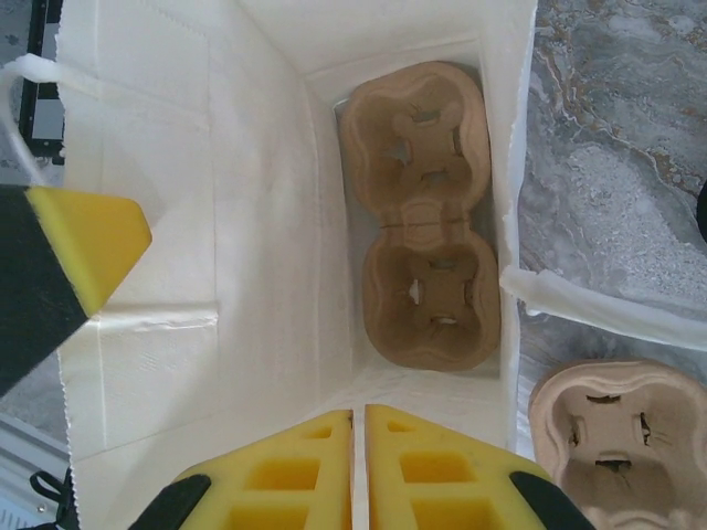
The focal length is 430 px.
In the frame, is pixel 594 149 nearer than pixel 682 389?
No

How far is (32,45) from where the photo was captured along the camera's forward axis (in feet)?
1.48

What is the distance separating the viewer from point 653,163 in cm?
31.7

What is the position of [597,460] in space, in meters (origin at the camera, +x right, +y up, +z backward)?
(0.173, -0.140, -0.306)

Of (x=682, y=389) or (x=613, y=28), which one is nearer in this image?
(x=682, y=389)

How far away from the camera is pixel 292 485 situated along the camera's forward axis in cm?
7.2

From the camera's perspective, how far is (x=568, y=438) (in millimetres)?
296

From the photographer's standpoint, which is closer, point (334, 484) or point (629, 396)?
point (334, 484)

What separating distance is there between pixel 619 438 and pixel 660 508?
0.04 m

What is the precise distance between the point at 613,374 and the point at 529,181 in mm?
157

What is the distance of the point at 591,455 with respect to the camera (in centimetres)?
30.3

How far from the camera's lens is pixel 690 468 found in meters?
0.27

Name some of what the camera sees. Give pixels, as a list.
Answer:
- brown moulded-pulp carrier [425,287]

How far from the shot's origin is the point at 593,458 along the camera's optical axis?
0.30m

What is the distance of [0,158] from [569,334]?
63.5 centimetres

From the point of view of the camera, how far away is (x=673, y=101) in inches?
12.39

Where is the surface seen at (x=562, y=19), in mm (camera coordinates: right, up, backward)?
(165, 195, -338)

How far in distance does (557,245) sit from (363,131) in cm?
17.3
